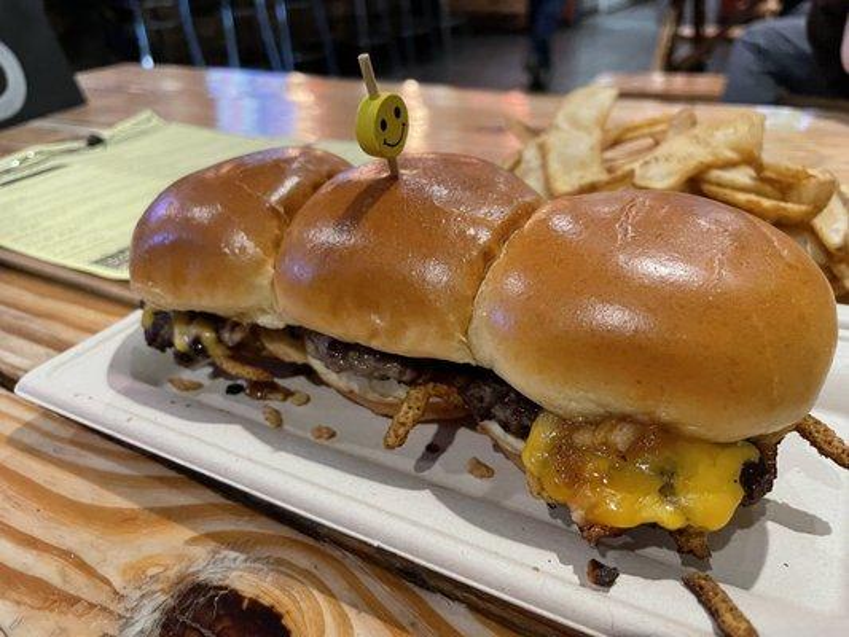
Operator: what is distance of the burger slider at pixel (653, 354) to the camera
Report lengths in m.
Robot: 0.276 metres
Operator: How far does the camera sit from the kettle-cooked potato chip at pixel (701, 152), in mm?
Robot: 405 millimetres
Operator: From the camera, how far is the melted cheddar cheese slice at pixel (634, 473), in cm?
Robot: 28.2 centimetres
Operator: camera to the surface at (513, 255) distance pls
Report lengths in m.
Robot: 0.303 metres
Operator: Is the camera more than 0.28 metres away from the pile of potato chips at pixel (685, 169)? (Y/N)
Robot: Y
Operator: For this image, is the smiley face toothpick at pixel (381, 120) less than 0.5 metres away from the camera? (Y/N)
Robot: Y
